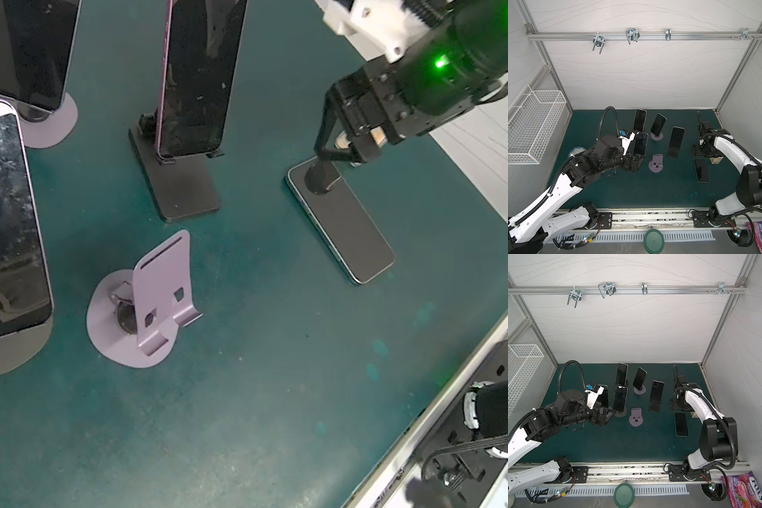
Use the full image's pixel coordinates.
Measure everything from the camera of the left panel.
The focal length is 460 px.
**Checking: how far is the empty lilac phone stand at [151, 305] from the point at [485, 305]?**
44.2 centimetres

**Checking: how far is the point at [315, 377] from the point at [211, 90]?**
27.3 centimetres

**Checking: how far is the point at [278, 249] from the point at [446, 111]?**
20.0 centimetres

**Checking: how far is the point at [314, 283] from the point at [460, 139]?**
37.3 centimetres

